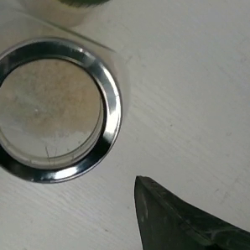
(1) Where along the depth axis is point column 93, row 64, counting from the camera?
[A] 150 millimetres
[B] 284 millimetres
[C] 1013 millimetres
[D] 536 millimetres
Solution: A
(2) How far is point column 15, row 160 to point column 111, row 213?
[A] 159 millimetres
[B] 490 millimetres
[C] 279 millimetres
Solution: A
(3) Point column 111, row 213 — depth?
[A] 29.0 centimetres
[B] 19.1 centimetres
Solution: A
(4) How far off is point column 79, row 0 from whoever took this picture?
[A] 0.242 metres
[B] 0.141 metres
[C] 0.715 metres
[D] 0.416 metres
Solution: B
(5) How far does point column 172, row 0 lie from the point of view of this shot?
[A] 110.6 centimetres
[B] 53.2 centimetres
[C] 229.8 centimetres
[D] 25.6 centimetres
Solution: D
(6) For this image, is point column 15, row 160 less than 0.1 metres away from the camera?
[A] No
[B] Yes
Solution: A
